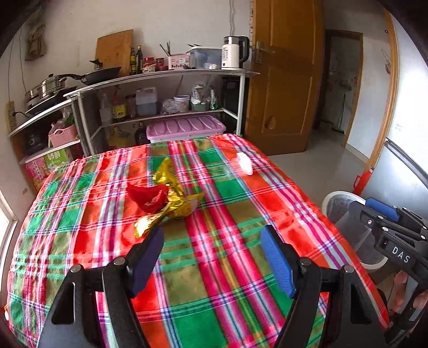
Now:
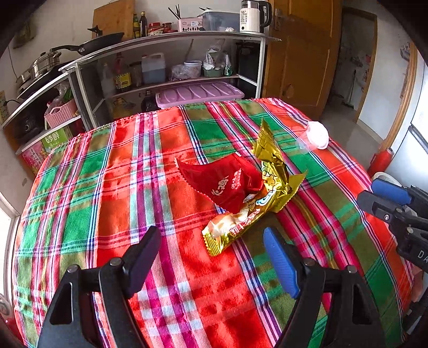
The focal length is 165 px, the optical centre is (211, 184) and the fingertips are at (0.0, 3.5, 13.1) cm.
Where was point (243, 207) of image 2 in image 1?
[158, 213]
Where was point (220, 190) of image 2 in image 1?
[151, 202]
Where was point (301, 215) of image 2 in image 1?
[204, 222]
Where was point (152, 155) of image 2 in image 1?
[121, 180]
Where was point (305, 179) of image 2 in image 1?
[221, 198]
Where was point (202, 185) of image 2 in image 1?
[139, 200]
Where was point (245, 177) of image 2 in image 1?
[164, 195]
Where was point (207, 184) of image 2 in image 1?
[143, 199]
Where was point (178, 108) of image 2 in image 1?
[146, 146]
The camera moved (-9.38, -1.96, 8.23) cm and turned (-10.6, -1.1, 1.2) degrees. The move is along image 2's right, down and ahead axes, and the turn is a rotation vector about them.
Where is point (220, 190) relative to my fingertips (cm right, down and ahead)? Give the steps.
Same point in image 1: (151, 202)
Lens distortion: too large to triangulate
Depth by eye ≈ 15.5 cm
Right of the camera = (x − centre x) × depth ÷ focal length = (220 − 211) × 15.5 ÷ 165 = 0.8 cm
Down from the camera = (y − centre y) × depth ÷ focal length = (190 − 184) × 15.5 ÷ 165 = 0.6 cm
Offset = (right, down, depth) − fingertips = (0.8, 0.6, 15.5) − (0.0, 3.5, 13.1) = (0.8, -2.9, 2.4) cm
Between the fingers? no
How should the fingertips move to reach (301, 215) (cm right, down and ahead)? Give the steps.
Same point in image 1: (204, 222)
Lens distortion: too large to triangulate
Depth by eye ≈ 14.5 cm
Right of the camera ≈ 9.0 cm
Down from the camera ≈ 3.1 cm
Offset = (right, down, depth) − fingertips = (9.0, 3.1, 14.5) − (0.0, 3.5, 13.1) = (9.0, -0.4, 1.4) cm
Between the fingers? no
